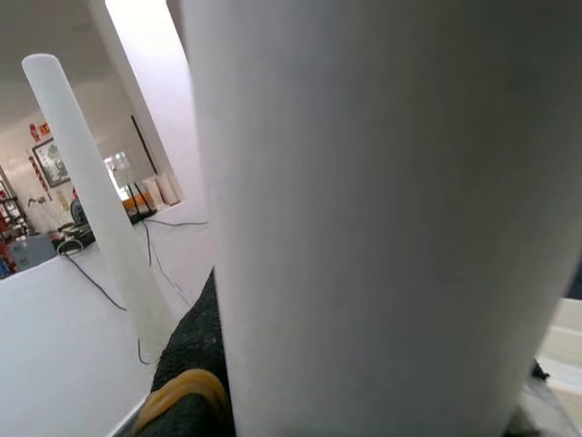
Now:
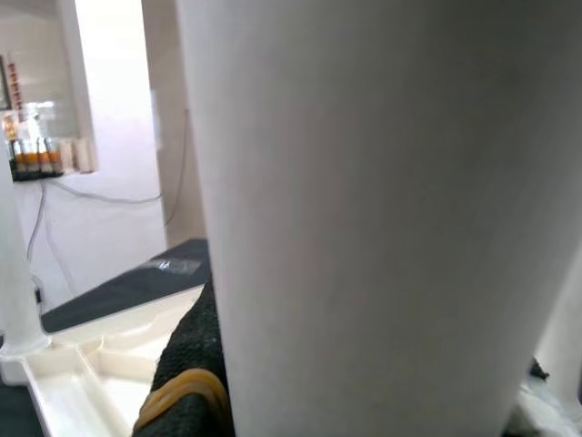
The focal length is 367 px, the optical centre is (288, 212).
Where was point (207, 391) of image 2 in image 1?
on the gripper
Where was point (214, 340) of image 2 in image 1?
on the gripper
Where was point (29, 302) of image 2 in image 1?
hidden
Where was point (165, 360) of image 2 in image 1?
on the gripper
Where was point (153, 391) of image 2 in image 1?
on the gripper
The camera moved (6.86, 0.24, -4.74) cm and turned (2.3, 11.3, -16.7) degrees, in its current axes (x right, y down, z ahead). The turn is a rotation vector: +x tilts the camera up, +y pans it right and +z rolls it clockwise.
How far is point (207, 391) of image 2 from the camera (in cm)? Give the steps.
Match in image 1: it moves with the camera, so can't triangulate
Depth by eye ≈ 6.3 cm
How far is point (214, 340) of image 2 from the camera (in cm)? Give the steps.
Match in image 1: it moves with the camera, so can't triangulate
Depth by eye ≈ 6.8 cm
